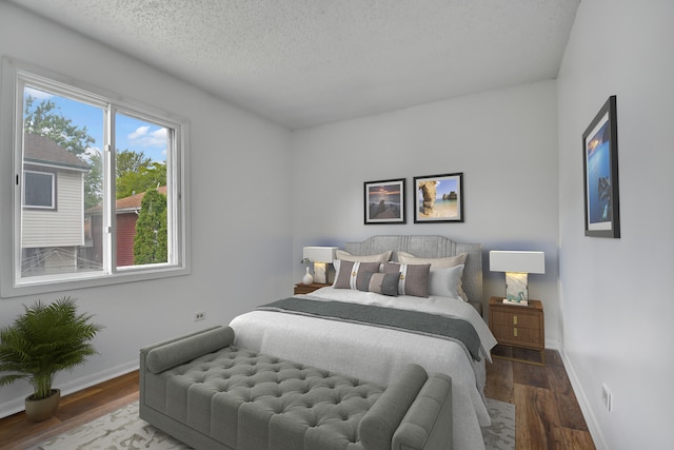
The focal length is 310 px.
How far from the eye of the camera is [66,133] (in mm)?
2639

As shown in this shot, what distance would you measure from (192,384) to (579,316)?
2.74 meters

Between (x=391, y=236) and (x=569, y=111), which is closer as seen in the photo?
(x=569, y=111)

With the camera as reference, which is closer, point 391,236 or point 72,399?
point 72,399

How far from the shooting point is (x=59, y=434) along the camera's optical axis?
1996 mm

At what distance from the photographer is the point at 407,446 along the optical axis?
119 cm

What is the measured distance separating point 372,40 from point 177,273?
299 centimetres

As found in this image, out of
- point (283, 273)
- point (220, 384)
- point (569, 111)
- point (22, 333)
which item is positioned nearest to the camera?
point (220, 384)

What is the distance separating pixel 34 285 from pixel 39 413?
0.89 metres

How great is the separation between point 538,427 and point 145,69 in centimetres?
443

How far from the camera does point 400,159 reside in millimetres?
4266

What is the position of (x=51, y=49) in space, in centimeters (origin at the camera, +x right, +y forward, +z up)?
(-225, 248, 139)

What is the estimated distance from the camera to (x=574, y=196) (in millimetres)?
2545

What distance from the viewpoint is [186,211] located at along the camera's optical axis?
3.50m

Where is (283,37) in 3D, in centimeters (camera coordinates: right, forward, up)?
(-45, 269, 160)

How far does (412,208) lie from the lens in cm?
418

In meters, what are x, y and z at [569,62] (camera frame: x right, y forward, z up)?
(2.01, 2.72, 1.40)

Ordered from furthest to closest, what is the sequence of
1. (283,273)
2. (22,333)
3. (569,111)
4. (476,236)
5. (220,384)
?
(283,273) → (476,236) → (569,111) → (22,333) → (220,384)

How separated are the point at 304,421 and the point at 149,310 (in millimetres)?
2377

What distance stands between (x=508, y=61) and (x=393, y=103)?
1381 mm

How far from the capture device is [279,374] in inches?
74.5

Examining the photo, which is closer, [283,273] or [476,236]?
[476,236]

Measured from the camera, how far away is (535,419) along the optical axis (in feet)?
6.94
